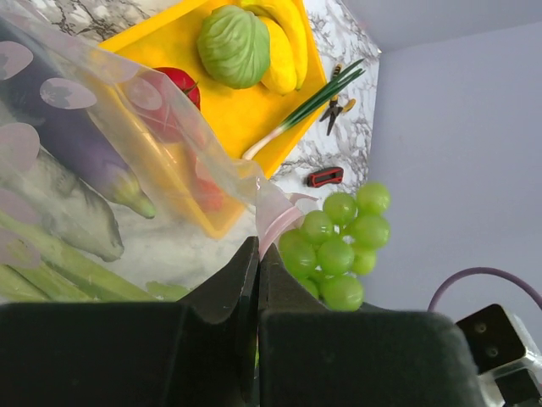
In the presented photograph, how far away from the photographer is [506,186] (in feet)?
2.517

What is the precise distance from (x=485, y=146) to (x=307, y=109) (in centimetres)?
51.4

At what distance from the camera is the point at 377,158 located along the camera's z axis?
3.137ft

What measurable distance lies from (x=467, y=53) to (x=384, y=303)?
27.16 inches

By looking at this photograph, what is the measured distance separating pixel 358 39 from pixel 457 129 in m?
0.341

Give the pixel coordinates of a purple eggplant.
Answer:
[80,140]

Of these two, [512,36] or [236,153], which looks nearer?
[236,153]

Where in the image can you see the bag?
(102,110)

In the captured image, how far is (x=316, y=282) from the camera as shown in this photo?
0.170 meters

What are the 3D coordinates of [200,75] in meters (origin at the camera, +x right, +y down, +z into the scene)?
(-0.100, -0.181, 0.451)

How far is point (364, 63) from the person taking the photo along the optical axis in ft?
2.871

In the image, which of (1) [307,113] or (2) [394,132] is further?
(2) [394,132]

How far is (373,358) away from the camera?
0.102 feet

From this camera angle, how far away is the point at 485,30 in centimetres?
81.1

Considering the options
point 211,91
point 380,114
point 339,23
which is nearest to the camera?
point 211,91

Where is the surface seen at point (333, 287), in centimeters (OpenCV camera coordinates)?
(3.0, 4.0, 16.5)

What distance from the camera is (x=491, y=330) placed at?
0.229m

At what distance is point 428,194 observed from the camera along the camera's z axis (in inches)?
34.15

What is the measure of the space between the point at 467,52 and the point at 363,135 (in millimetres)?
328
